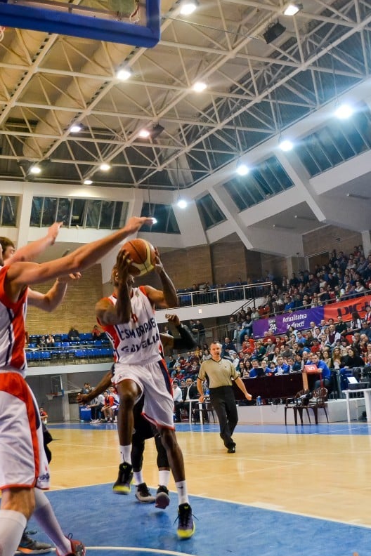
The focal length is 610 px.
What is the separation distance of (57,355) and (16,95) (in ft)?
50.8

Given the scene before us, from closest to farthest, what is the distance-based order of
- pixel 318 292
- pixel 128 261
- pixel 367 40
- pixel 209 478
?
pixel 128 261, pixel 209 478, pixel 367 40, pixel 318 292

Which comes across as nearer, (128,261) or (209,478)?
(128,261)

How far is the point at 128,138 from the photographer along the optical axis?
86.8 feet

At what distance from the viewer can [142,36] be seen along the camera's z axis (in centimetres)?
611

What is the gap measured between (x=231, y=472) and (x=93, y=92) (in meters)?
16.9

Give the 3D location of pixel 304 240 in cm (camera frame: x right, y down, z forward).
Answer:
(631, -199, 3238)

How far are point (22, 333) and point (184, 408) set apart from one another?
18.9 m

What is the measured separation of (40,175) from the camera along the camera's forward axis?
30.8m

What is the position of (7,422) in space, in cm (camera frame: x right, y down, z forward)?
(-84, 68, 288)

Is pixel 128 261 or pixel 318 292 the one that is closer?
pixel 128 261

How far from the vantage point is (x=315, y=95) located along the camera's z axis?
23854 millimetres

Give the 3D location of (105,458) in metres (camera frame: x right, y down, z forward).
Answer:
(-1.44, 3.23, 10.87)

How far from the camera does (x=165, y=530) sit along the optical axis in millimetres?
4578

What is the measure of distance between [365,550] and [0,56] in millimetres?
20203

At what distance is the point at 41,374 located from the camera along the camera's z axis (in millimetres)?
31618

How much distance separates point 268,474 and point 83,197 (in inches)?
1014

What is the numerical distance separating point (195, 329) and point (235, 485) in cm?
2450

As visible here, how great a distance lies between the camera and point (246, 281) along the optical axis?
33.2m

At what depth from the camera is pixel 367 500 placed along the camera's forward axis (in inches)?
200

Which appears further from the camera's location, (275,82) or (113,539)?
(275,82)

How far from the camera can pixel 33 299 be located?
3.73 m

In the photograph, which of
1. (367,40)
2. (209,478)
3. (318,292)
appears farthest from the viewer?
(318,292)
